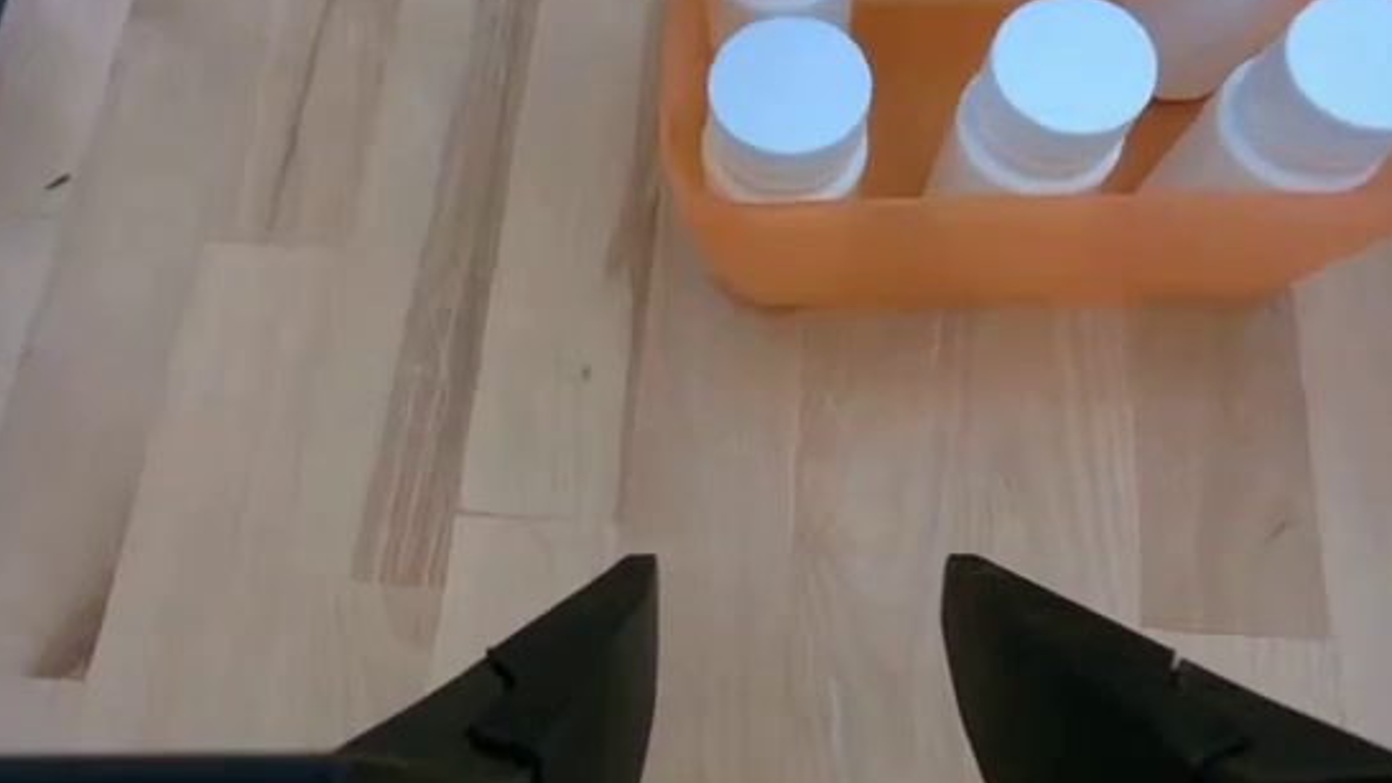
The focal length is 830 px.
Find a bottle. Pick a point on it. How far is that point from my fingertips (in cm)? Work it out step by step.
Where the fingertips would meet: pixel (796, 586), depth ≈ 10.9 cm
Bottle: pixel (1056, 95), depth ≈ 17.7 cm
Forward = object depth - fingertip depth = 17.7 - 10.9 = 6.8 cm
Right of the fingertips ≈ 6.3 cm
Down from the fingertips ≈ -9.4 cm
Total distance = sqrt(forward^2 + right^2 + down^2) = sqrt(6.8^2 + 6.3^2 + (-9.4)^2) = 13.2 cm
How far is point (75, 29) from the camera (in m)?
0.281
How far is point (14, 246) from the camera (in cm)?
26.0
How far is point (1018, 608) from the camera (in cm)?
8.6
